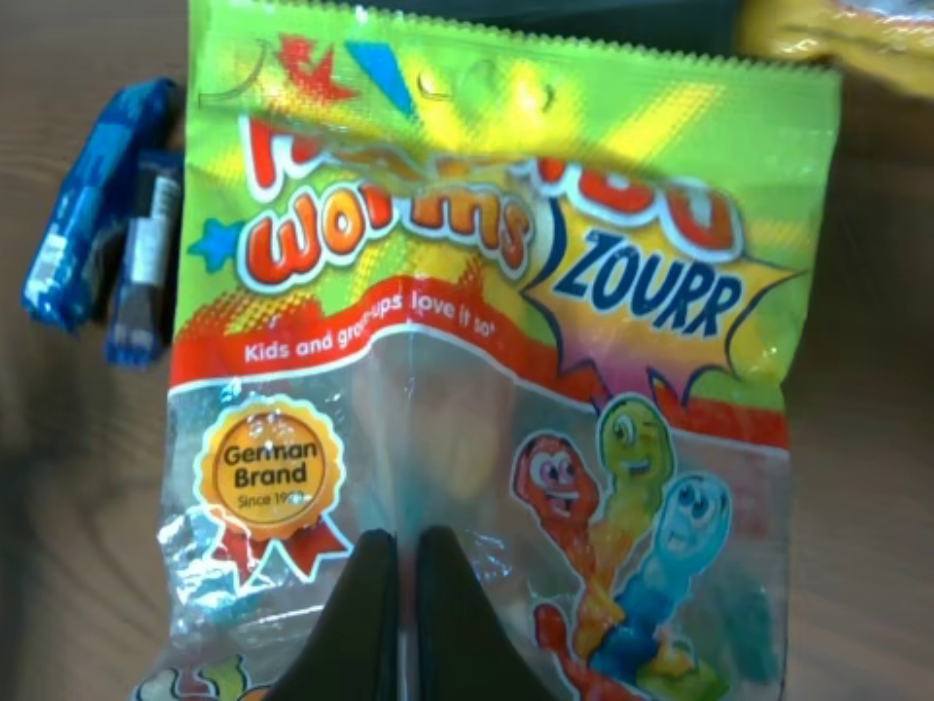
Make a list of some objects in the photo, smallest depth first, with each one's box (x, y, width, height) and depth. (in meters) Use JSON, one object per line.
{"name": "blue wrapped candy bar", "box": [105, 152, 78, 216], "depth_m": 0.374}
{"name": "blue wrapped candy bar", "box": [21, 78, 156, 253], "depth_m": 0.392}

